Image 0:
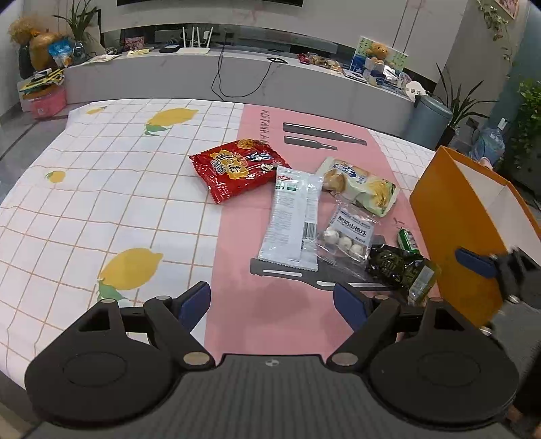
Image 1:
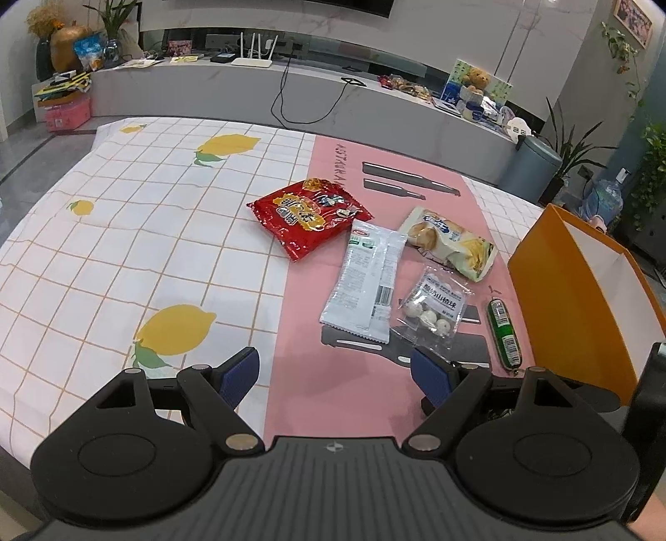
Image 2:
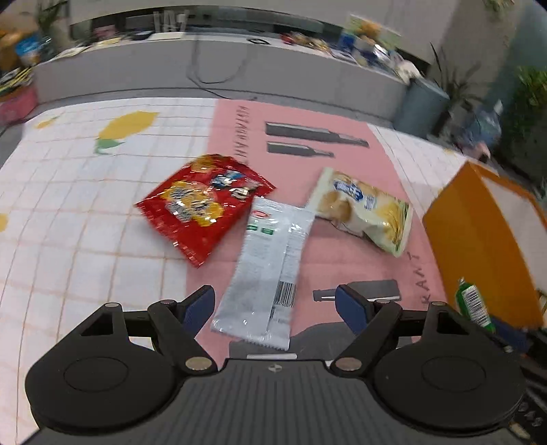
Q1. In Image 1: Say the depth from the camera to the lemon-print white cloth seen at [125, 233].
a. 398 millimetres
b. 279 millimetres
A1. b

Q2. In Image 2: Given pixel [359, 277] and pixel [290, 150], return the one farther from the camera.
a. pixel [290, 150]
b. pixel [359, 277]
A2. a

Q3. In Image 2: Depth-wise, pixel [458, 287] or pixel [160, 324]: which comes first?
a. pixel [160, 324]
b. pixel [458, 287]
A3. a

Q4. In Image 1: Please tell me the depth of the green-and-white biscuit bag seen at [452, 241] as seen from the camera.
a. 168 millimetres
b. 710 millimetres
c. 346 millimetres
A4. c

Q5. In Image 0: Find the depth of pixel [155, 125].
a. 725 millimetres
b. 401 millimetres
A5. b

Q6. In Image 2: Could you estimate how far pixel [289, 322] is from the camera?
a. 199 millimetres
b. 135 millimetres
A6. a

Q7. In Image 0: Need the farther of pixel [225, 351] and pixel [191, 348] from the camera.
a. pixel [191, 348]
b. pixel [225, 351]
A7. b

